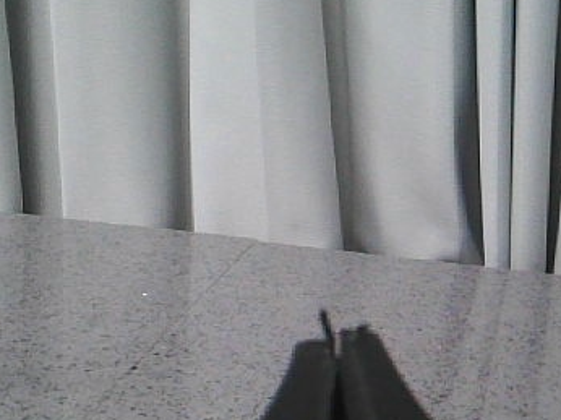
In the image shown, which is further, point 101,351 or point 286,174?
point 286,174

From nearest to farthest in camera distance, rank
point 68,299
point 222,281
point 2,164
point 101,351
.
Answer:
point 101,351 → point 68,299 → point 222,281 → point 2,164

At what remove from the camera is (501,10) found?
57.6 centimetres

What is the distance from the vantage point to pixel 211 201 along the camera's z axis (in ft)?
2.250

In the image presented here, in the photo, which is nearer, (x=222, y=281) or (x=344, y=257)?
(x=222, y=281)

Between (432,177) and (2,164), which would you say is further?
(2,164)

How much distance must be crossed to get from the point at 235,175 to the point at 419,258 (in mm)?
173

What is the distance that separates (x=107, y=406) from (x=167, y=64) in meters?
0.357

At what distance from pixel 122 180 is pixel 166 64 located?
10.8cm

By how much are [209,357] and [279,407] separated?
1.219ft

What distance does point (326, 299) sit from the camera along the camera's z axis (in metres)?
0.541

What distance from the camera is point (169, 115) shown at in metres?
0.692

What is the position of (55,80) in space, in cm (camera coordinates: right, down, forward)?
(-18.8, -11.0, 68.5)

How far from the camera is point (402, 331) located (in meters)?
0.495

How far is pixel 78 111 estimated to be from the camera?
69.0cm

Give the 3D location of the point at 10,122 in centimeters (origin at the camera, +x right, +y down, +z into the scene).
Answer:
(-23.5, -7.7, 71.6)

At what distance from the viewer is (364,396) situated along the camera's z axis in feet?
0.306

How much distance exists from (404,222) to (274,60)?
0.178 metres

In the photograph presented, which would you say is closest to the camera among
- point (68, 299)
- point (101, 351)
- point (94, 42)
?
point (101, 351)

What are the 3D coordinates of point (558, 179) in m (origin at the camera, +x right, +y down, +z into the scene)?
(0.219, -0.024, 0.611)

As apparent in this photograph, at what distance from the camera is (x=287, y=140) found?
64.2 cm

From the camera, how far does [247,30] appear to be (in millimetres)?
627
